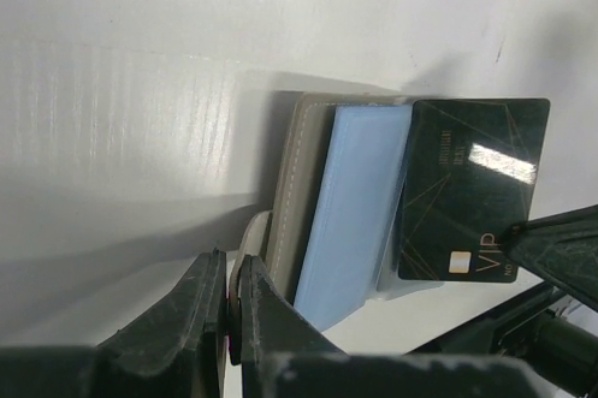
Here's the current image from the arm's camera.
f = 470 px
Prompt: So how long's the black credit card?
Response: 0.081 meters

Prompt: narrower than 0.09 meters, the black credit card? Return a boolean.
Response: True

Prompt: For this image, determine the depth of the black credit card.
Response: 0.197 meters

